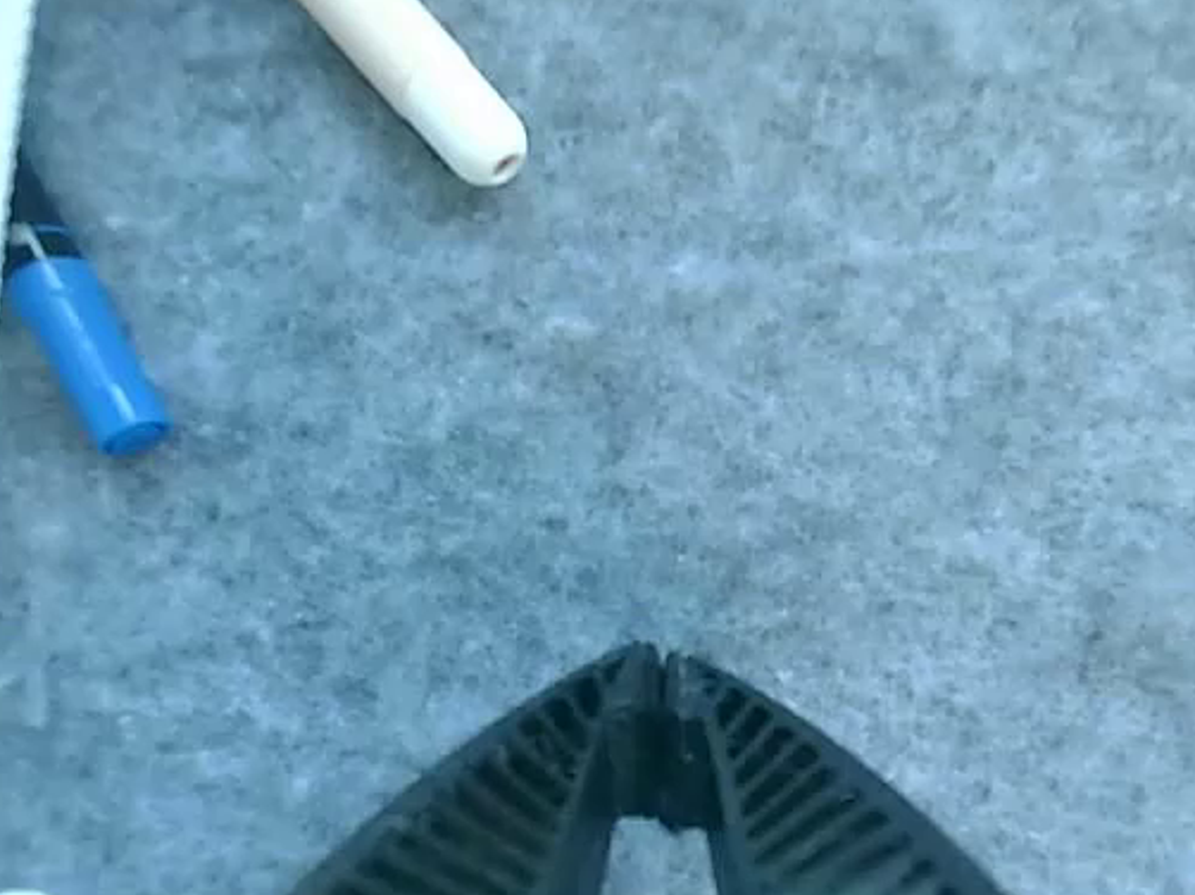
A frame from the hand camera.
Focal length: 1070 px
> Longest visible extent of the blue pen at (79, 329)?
1.3 inches.
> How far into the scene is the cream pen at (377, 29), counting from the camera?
5.5 inches.
